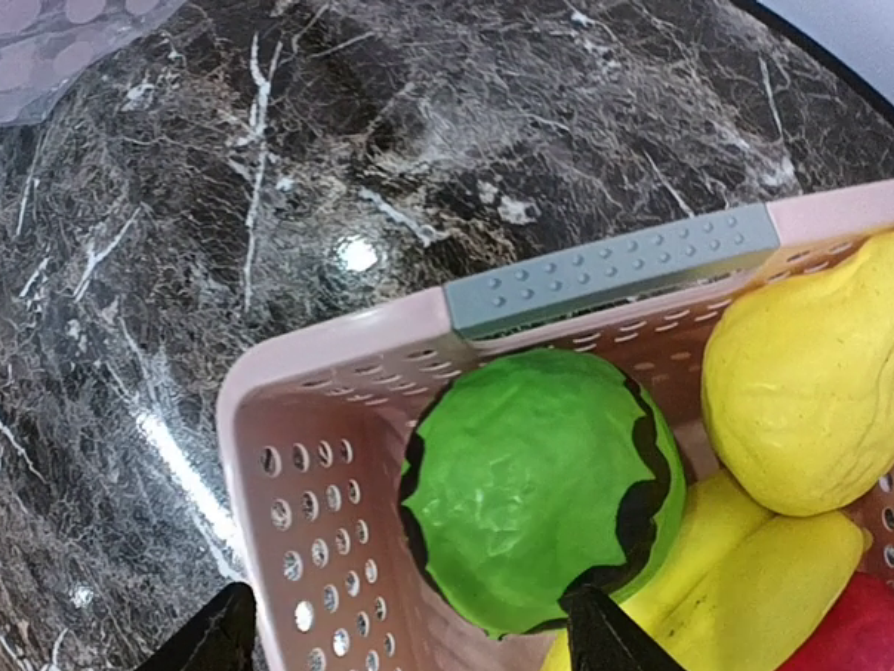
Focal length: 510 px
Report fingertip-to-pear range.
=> 4.1 inches
